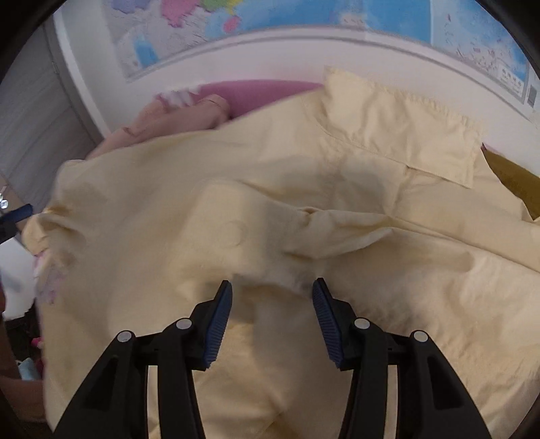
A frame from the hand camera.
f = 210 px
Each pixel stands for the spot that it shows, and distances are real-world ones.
Length of the straight line joining the spot at pixel 300,83 and the spot at pixel 350,289?
Answer:
31 cm
Of the spot at pixel 281,346 and the spot at pixel 273,66, is the latter farther from the camera? Reply YES or NO.
Answer:
YES
Find which of the spot at pixel 213,73 and the spot at pixel 350,289 lies farther from the camera.
Answer:
the spot at pixel 213,73
What depth would a depth sensor at the camera report for the spot at pixel 124,296?
Answer:
13 cm
Work out how far the spot at pixel 300,83 is from the camera's viewpoint.
Answer:
27 cm
